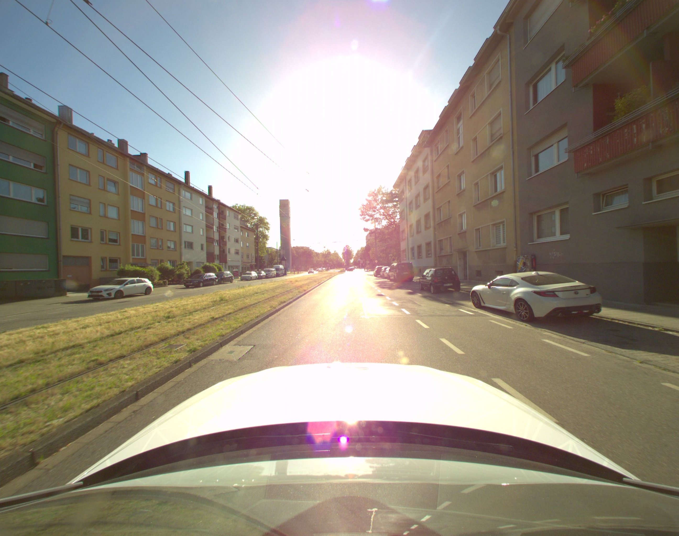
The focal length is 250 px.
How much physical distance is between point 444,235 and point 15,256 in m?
35.4

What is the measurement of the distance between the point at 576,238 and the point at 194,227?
48.4 meters

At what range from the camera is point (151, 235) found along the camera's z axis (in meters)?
33.7

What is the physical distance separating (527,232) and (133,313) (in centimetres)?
1709

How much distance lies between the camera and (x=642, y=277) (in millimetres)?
7694

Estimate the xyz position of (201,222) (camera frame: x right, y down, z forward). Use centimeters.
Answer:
(-2553, -779, 4540)

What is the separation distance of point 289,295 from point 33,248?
24.2 metres

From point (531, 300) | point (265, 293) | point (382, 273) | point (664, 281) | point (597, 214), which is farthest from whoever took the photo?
point (382, 273)

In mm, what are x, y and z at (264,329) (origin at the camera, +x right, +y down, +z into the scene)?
(-2098, 1628, 6696)

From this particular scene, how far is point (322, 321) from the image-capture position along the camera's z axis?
291 inches

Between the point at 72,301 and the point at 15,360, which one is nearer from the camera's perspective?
the point at 15,360

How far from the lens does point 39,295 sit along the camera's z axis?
59.8ft

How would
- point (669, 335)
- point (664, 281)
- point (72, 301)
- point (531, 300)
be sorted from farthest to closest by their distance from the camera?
point (72, 301), point (664, 281), point (531, 300), point (669, 335)

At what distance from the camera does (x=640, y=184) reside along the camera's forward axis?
7.67 meters

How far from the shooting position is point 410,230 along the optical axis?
35943 mm

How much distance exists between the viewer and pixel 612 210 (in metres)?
8.51

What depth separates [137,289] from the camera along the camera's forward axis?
65.9 ft

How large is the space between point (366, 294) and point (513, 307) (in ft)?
27.0

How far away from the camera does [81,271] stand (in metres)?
24.9

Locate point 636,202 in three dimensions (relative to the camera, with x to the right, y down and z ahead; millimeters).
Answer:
(8971, -1930, 7803)

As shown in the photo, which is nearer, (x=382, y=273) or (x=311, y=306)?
(x=311, y=306)

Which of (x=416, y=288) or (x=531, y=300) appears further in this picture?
(x=416, y=288)

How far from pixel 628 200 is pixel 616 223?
0.78 m
